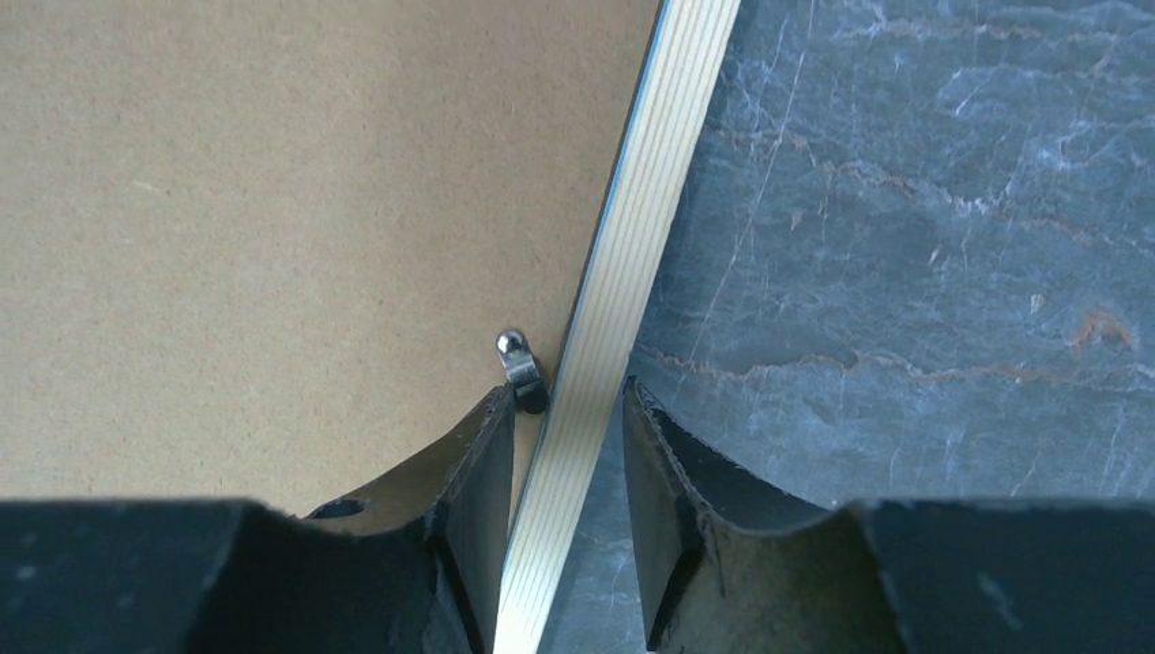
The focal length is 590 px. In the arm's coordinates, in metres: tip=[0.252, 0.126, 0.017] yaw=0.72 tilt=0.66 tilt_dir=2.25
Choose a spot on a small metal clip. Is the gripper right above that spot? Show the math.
Small metal clip: at (519, 361)
Spot straight below the gripper: (567, 391)
Error right in the image ≈ -0.012 m
Error up in the image ≈ 0.008 m
Image right, in the arm's axes = (cos(yaw), sin(yaw)) = (cos(0.72), sin(0.72)) = (0.752, 0.659)
Image up, in the arm's axes = (-sin(yaw), cos(yaw)) = (-0.659, 0.752)
Move = error right · image right + error up · image up = -0.012 · (0.752, 0.659) + 0.008 · (-0.659, 0.752) = (-0.014, -0.002) m
Goal = tip + move = (0.252, 0.126) + (-0.014, -0.002) = (0.238, 0.124) m
Distance to move = √((-0.014)² + (-0.002)²) = 0.014 m
Lined up (within 0.02 m)? 0.014 < 0.02, so yes
